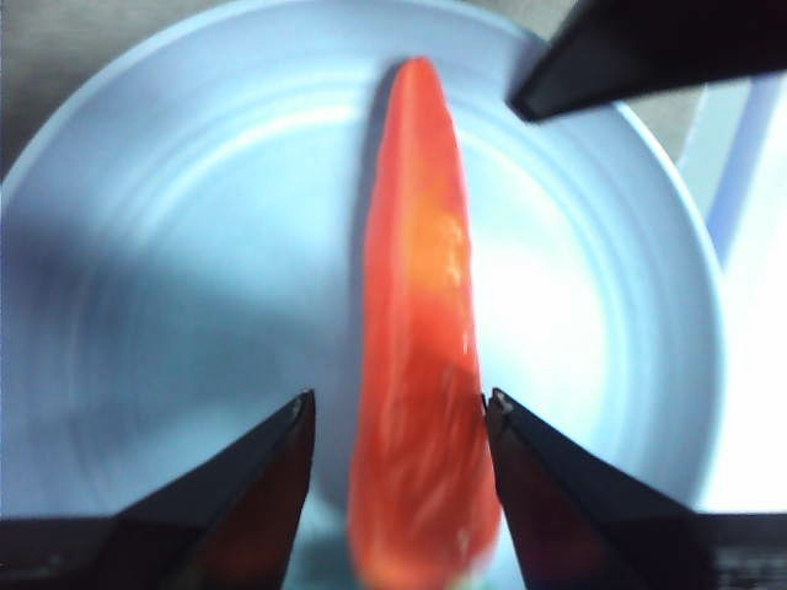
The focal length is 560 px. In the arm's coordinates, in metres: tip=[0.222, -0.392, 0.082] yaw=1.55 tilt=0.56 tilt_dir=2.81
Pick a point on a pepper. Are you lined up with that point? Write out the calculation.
Pepper: at (424, 509)
Where the gripper would land: (393, 407)
Gap right in the image ≈ 0.008 m
Gap up in the image ≈ -0.025 m
Image right, in the arm's axes = (cos(yaw), sin(yaw)) = (cos(1.55), sin(1.55)) = (0.021, 1.000)
Image up, in the arm's axes = (-sin(yaw), cos(yaw)) = (-1.000, 0.021)
Move = gap right × image right + gap up × image up = 0.008 × (0.021, 1.000) + (-0.025) × (-1.000, 0.021) = (0.025, 0.007) m
Goal = tip + move = (0.222, -0.392) + (0.025, 0.007) = (0.247, -0.385) m
Distance to move = √(0.025² + 0.007²) = 0.026 m
Lined up (within 0.02 m)? 0.026 ≥ 0.02, so no
